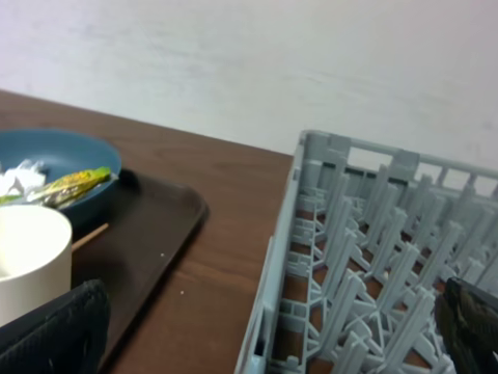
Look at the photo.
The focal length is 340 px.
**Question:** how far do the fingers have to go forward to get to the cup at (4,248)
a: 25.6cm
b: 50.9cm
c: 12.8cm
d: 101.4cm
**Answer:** c: 12.8cm

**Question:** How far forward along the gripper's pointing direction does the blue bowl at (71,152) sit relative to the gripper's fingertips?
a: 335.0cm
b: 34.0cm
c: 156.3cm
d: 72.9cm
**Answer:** b: 34.0cm

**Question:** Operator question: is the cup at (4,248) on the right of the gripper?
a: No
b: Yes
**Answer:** a: No

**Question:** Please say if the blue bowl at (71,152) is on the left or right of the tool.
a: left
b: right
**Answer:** a: left

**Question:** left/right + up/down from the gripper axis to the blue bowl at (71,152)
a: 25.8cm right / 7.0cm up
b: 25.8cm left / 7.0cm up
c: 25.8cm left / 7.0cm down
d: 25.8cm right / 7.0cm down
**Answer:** c: 25.8cm left / 7.0cm down

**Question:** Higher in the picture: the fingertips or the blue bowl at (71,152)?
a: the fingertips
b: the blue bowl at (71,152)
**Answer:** b: the blue bowl at (71,152)

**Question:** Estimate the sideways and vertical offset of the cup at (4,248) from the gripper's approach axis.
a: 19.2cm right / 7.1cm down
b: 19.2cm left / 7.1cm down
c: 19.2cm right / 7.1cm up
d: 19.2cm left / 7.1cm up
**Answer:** b: 19.2cm left / 7.1cm down

